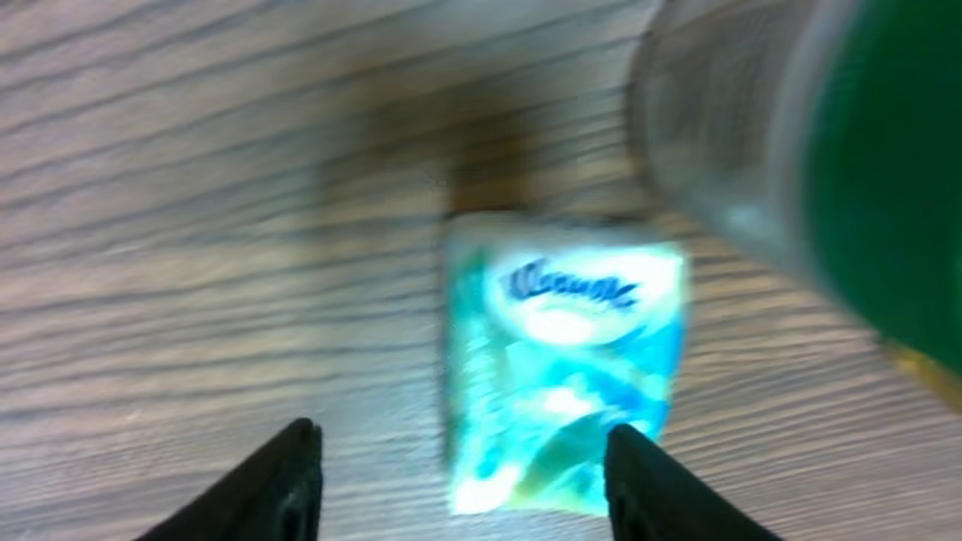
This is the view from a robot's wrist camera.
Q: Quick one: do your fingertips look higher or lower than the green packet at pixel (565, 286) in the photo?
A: lower
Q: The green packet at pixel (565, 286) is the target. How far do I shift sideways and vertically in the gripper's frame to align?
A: right 0.8 inches, up 0.9 inches
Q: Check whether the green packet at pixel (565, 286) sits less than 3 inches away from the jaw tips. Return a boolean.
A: true
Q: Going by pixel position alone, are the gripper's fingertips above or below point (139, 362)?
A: below
